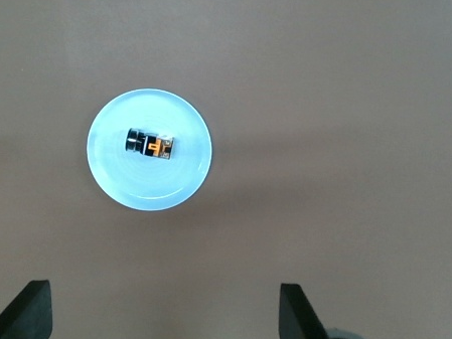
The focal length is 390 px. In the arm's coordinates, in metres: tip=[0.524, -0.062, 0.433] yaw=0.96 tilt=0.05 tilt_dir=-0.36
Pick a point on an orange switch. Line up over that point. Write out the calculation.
Orange switch: pixel (151, 146)
Spot straight below the gripper: (181, 144)
Error right in the picture ≈ -0.043 m
Error up in the picture ≈ 0.002 m
Picture right, in the arm's axes = (cos(yaw), sin(yaw)) = (cos(0.96), sin(0.96)) = (0.574, 0.819)
Picture up, in the arm's axes = (-sin(yaw), cos(yaw)) = (-0.819, 0.574)
Move = error right × picture right + error up × picture up = -0.043 × (0.574, 0.819) + 0.002 × (-0.819, 0.574) = (-0.026, -0.034) m
Goal = tip + move = (0.524, -0.062) + (-0.026, -0.034) = (0.498, -0.096) m
Length of the move = √((-0.026)² + (-0.034)²) = 0.043 m
Lined up before the move (within 0.02 m)? 0.043 ≥ 0.02, so no
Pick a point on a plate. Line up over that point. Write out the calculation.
Plate: pixel (112, 180)
Spot straight below the gripper: (181, 144)
Error right in the picture ≈ -0.106 m
Error up in the picture ≈ -0.054 m
Picture right, in the arm's axes = (cos(yaw), sin(yaw)) = (cos(0.96), sin(0.96)) = (0.574, 0.819)
Picture up, in the arm's axes = (-sin(yaw), cos(yaw)) = (-0.819, 0.574)
Move = error right × picture right + error up × picture up = -0.106 × (0.574, 0.819) + (-0.054) × (-0.819, 0.574) = (-0.017, -0.118) m
Goal = tip + move = (0.524, -0.062) + (-0.017, -0.118) = (0.507, -0.180) m
Length of the move = √((-0.017)² + (-0.118)²) = 0.119 m
Lined up before the move (within 0.02 m)? 0.119 ≥ 0.02, so no
